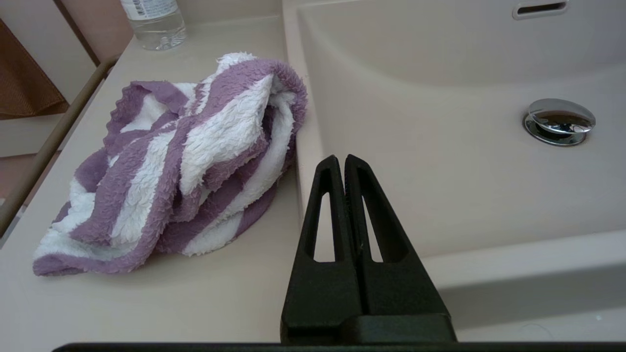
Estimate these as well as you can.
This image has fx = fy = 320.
What's the distance to pixel [136, 78] from the camera position? Reply in plain English.
Roughly 38.0 centimeters from the viewpoint.

What depth does the camera see the towel at pixel [185, 161] at? Reply in plain English.
The depth is 15.5 centimeters.

what is distance of pixel [211, 283] to the camera
Reply in plain English.
Its depth is about 19.9 centimeters.

is pixel [236, 155] more distant from the lens than pixel [77, 189]
(Y/N)
N

how far between the towel at pixel [185, 161] and pixel [236, 155]
Reply in plain English.
That's roughly 2.5 centimeters.

Estimate the distance from the camera to pixel [380, 133]. Reply in plain English.
35.0 centimeters.

